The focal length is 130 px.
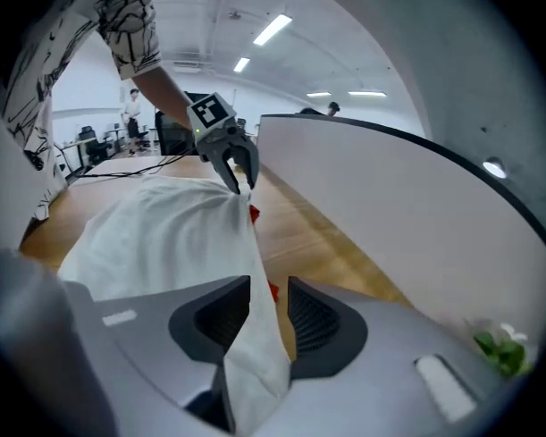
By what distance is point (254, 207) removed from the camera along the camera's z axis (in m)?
0.29

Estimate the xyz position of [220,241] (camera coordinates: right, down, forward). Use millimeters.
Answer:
(-82, 37, 201)

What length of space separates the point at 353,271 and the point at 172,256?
0.947 feet

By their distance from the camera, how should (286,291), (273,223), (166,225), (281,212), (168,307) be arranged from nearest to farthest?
(168,307), (286,291), (166,225), (273,223), (281,212)

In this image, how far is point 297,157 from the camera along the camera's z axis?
0.42 meters

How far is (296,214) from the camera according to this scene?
0.33 meters

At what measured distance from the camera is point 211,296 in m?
0.07

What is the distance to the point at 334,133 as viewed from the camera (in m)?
0.28

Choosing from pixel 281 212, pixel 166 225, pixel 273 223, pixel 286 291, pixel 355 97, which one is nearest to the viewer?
pixel 286 291

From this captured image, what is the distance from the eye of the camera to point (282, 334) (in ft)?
0.40

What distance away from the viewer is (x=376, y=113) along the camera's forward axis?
3.15 metres

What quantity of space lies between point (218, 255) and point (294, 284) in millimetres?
126

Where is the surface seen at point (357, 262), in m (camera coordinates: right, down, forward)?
(0.164, 0.087, 0.235)

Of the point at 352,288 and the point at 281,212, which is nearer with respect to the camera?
the point at 352,288

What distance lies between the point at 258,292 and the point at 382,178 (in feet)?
0.93

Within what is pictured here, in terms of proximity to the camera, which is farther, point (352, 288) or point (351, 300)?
point (352, 288)

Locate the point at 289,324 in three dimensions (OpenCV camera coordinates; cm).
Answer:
(1.8, 12.1, 13.2)

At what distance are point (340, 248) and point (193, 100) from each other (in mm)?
1302

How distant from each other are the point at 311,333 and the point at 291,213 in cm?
27.3

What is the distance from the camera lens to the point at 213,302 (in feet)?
0.23

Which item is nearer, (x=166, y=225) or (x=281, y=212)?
(x=166, y=225)

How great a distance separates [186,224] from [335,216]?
32.8 cm

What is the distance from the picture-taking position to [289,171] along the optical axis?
0.47 m
